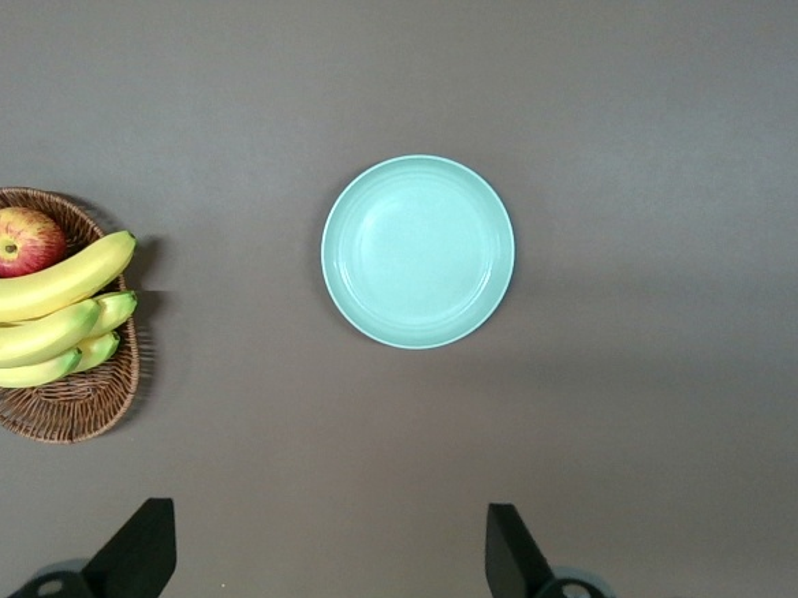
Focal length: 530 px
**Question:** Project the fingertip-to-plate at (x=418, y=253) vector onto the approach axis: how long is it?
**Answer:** Estimated 413 millimeters.

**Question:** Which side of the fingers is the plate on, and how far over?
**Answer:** Should be 67 millimeters to the right.

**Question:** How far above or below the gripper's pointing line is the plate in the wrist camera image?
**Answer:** It's 112 millimeters up.

